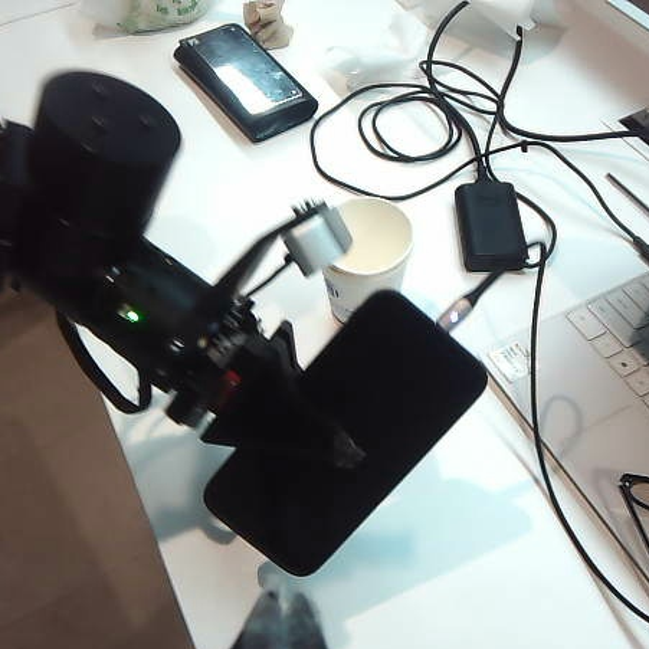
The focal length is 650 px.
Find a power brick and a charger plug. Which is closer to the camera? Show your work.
Power brick: at (491, 222), depth ~ 57.3 cm
Charger plug: at (452, 308), depth ~ 51.0 cm
Depths: 51.0 < 57.3
Answer: charger plug
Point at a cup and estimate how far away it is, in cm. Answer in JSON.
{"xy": [363, 258], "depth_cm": 47.8}
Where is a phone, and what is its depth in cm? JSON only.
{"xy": [356, 423], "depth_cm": 37.1}
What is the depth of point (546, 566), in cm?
42.8
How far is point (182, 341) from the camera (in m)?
0.32
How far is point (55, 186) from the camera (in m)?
0.28
